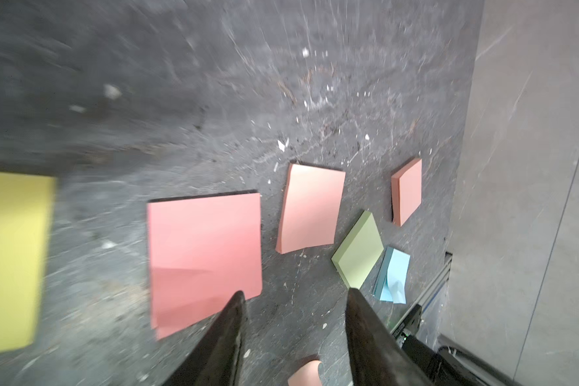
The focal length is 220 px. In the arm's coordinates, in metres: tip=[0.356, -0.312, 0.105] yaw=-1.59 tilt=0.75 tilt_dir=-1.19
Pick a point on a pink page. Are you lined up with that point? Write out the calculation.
Pink page: pixel (204, 252)
Where the gripper would land if lowered straight down: (219, 237)
Offset right in the image ≈ -0.012 m
Offset up in the image ≈ -0.006 m
Image right, in the arm's axes = (cos(yaw), sin(yaw)) = (cos(-1.59), sin(-1.59)) = (-0.019, -1.000)
Image up, in the arm's axes = (-sin(yaw), cos(yaw)) = (1.000, -0.019)
Move = offset right × image right + offset up × image up = -0.012 × (-0.019, -1.000) + (-0.006) × (1.000, -0.019) = (-0.006, 0.012) m
Target = tip + move = (0.356, -0.312) + (-0.006, 0.012) = (0.350, -0.300) m
Distance to move = √((-0.006)² + 0.012²) = 0.013 m
Lined up (within 0.02 m)? 0.013 < 0.02, so yes
